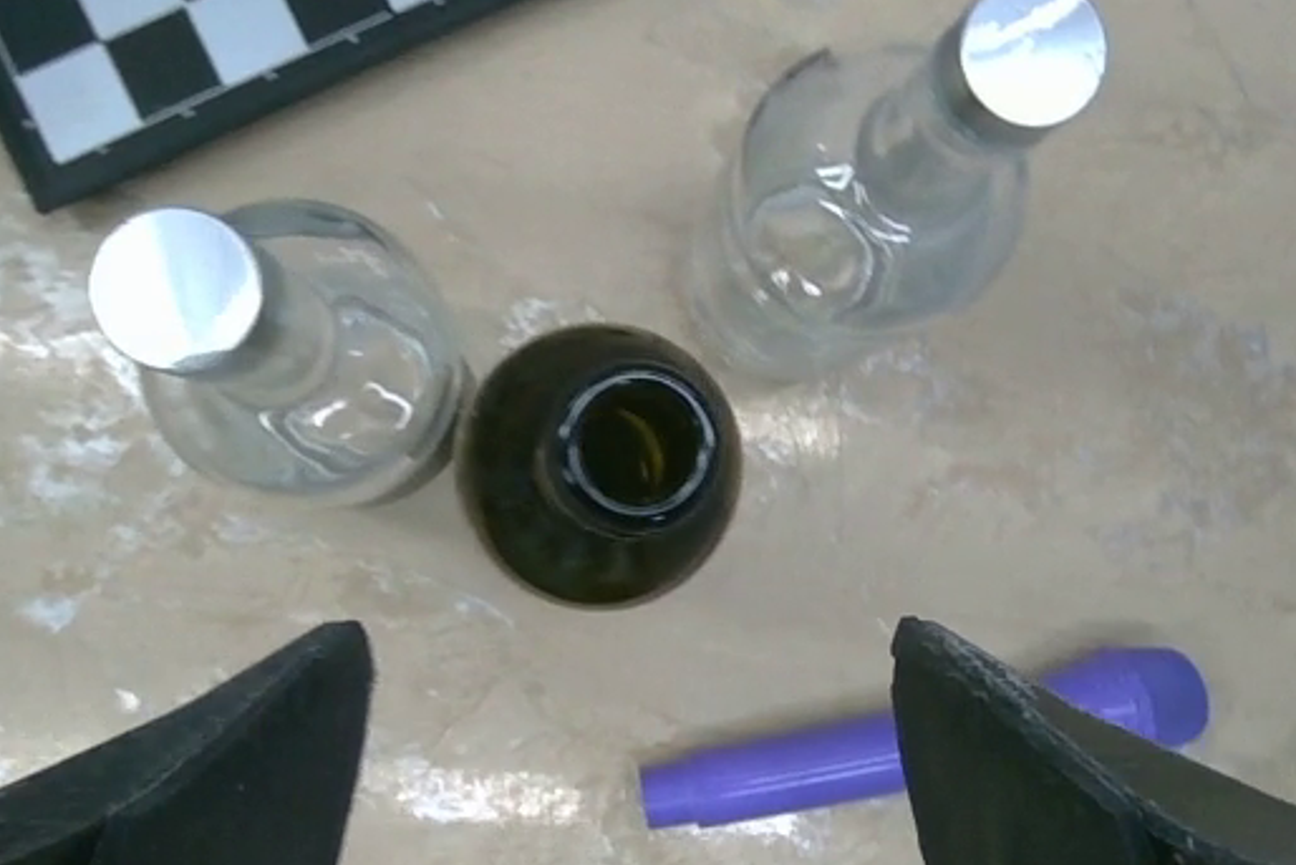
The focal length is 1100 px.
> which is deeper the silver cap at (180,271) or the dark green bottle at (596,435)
The silver cap.
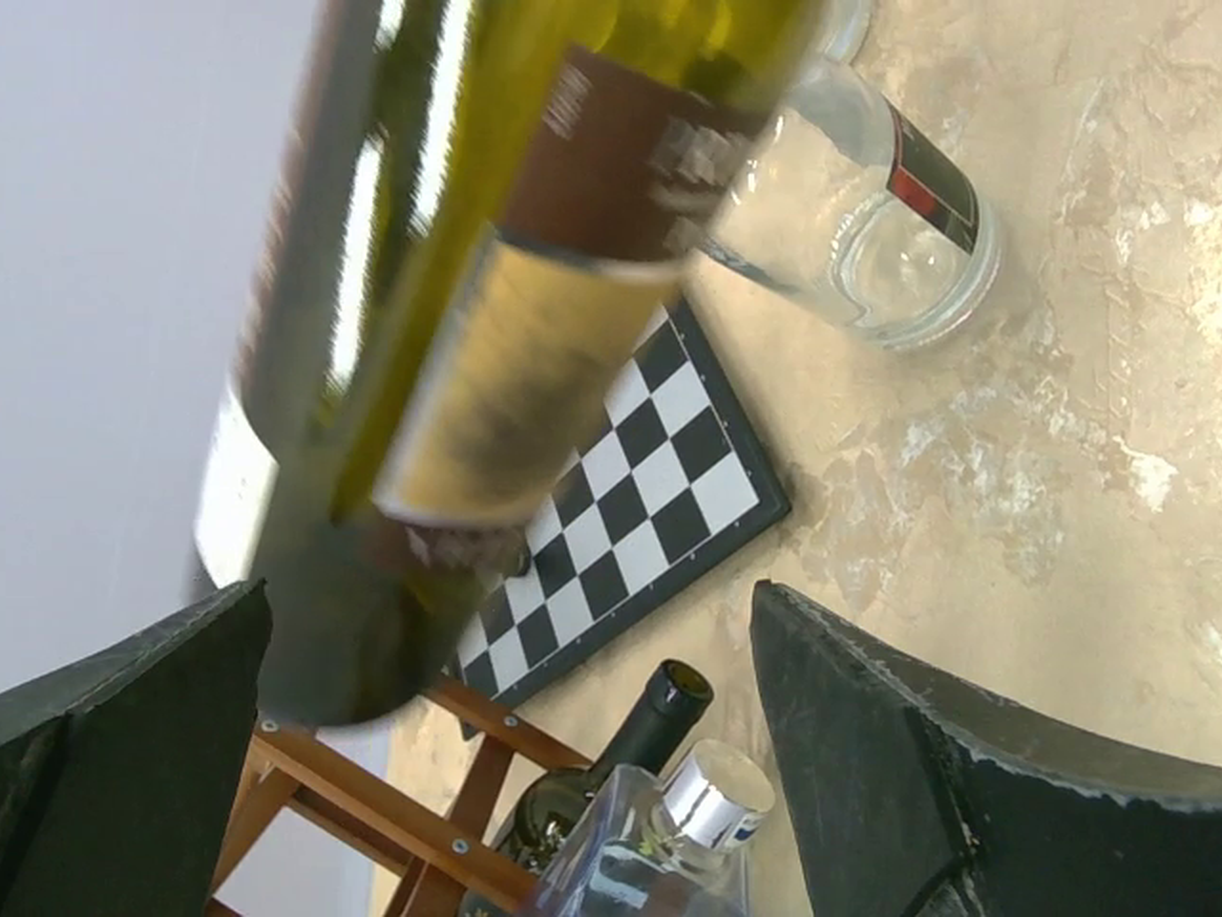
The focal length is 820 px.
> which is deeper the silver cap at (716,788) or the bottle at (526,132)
The silver cap.
